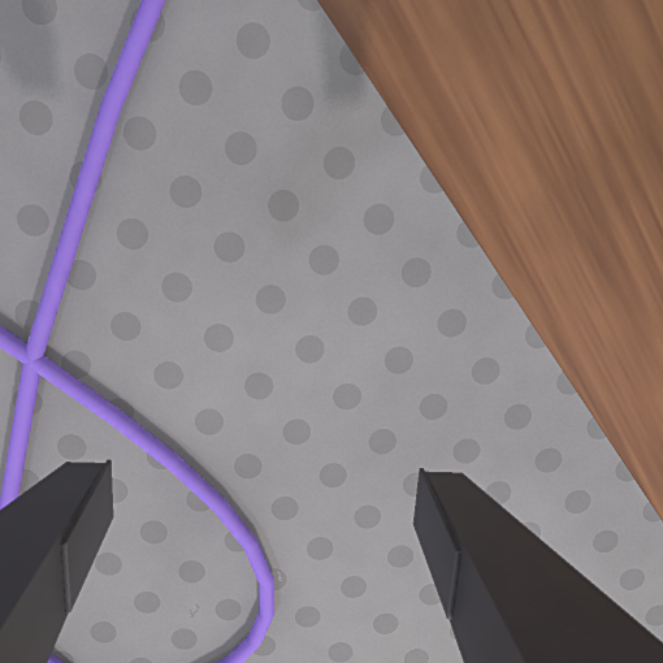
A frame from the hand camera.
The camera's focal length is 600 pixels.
Tell me the along-axis distance from the gripper's tips to the spot at (394, 471). A rough figure will do. Reply in plain English. Answer: 7 cm.
How far is the spot at (96, 615) from the end of the gripper fingers? A rough figure will do. Reply in plain English. Answer: Looks like 13 cm.
In the left-right direction, how far is the spot at (394, 471) from the fingers? A rough figure will do. Reply in plain English. Answer: Just about 4 cm to the right.
